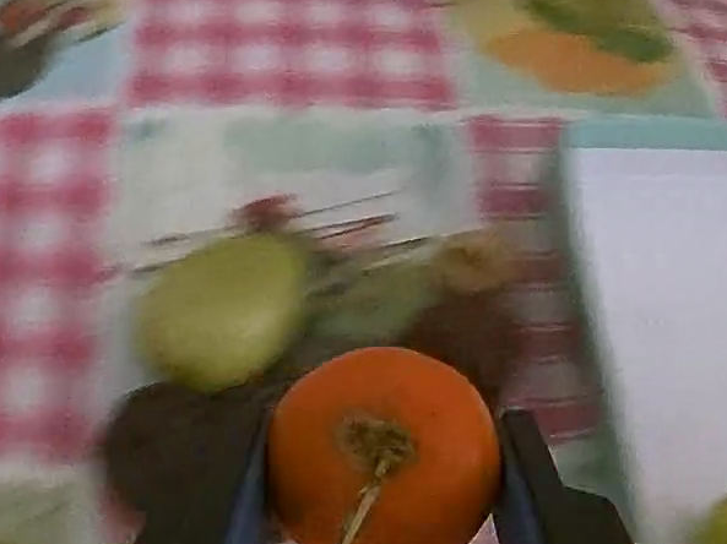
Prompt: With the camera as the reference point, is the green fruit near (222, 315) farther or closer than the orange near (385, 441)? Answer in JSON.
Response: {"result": "farther"}

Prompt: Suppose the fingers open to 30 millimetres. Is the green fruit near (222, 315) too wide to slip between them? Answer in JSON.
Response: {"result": true}

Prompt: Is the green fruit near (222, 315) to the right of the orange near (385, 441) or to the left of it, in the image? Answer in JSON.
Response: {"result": "left"}

